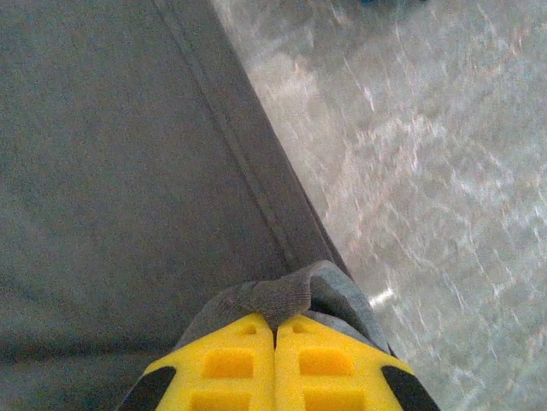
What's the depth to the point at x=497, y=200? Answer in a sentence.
The image puts the point at x=497, y=200 at a depth of 17.9 cm.
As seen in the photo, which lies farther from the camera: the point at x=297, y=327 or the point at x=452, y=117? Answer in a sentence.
For the point at x=297, y=327 versus the point at x=452, y=117, the deeper object is the point at x=452, y=117.
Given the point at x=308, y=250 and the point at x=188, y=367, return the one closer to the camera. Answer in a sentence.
When the point at x=308, y=250 and the point at x=188, y=367 are compared by distance to the camera, the closer is the point at x=188, y=367.
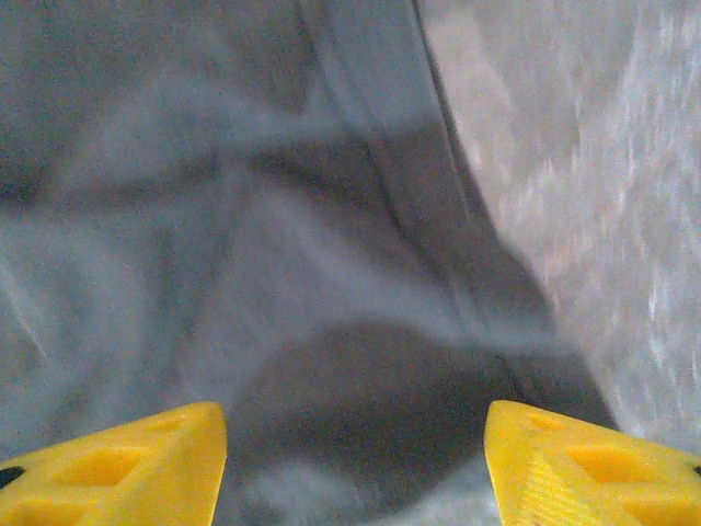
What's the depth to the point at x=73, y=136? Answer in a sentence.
The image puts the point at x=73, y=136 at a depth of 12.9 cm.
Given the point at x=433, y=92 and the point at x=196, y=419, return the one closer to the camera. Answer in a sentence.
When the point at x=433, y=92 and the point at x=196, y=419 are compared by distance to the camera, the closer is the point at x=196, y=419.
